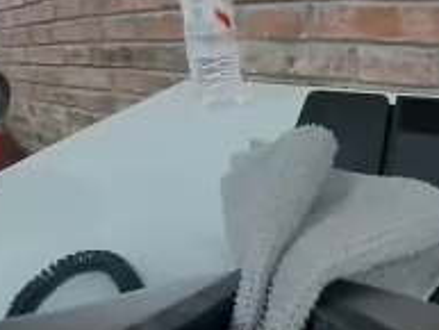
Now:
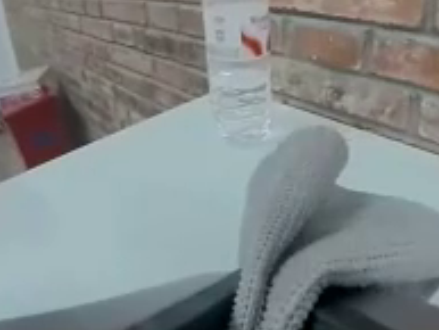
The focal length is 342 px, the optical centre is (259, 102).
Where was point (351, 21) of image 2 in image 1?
[293, 0]
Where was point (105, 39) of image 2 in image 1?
[56, 64]
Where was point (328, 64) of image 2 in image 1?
[279, 38]
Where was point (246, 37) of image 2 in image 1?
[219, 12]
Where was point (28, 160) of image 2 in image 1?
out of view
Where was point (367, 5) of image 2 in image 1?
out of view
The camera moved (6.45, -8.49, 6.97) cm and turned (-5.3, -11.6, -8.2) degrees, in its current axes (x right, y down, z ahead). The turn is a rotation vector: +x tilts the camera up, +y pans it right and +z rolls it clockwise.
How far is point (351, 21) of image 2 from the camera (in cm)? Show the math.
Match in image 1: (293, 0)
Lens distortion: small
Corrected for the turn = (293, 0) rotated by (5.3, 11.6, 8.2) degrees = (386, -30)
Parallax in y = -30 - 21 = -51 px
Pixels from centre = -30 - 102 = -132 px
Depth = (focal length * move down - pixels from centre * move ahead) / parallax = (342 * (-8.49) - (-132) * 6.97) / (-51) = (-2903.58 - (-920.04)) / (-51) = -1983.54 / (-51) = 38.9 cm
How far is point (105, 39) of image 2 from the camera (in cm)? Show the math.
Match in image 1: (56, 64)
Lens distortion: too large to triangulate
Depth by eye ~ 87.1 cm
